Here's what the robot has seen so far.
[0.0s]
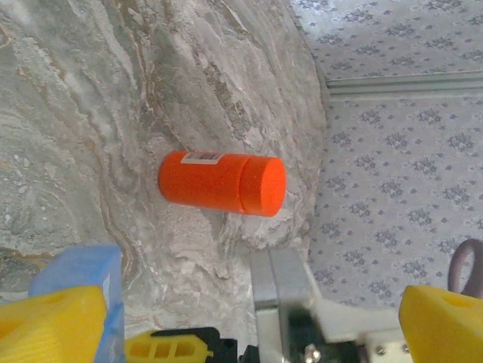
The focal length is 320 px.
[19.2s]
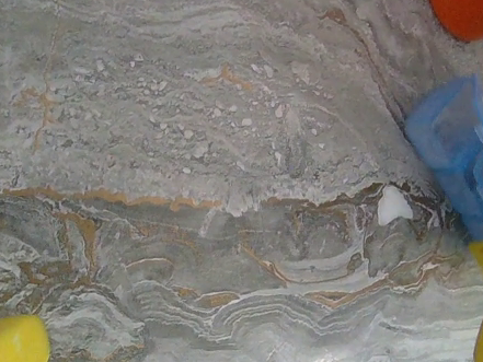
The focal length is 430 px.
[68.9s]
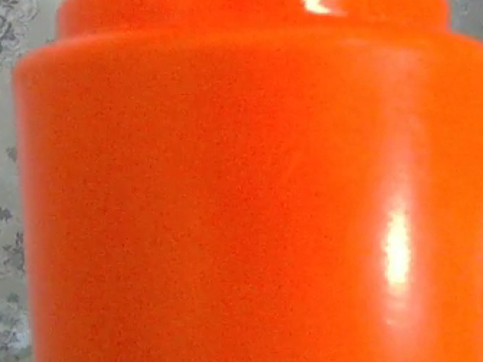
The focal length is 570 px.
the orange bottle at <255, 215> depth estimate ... 2 inches
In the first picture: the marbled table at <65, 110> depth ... 9 inches
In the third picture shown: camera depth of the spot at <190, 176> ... 2 inches
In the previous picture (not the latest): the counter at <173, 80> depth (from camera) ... 6 inches
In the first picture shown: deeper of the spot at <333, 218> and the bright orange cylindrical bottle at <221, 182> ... The spot at <333, 218>
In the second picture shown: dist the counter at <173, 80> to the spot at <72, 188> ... 2 inches
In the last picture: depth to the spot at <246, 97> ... 2 inches
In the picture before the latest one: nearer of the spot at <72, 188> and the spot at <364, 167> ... The spot at <72, 188>
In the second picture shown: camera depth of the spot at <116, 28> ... 6 inches
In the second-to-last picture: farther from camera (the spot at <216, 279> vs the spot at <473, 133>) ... The spot at <473, 133>
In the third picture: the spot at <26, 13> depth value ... 16 inches
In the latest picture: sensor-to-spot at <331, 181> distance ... 2 inches
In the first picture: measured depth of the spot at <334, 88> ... 32 inches
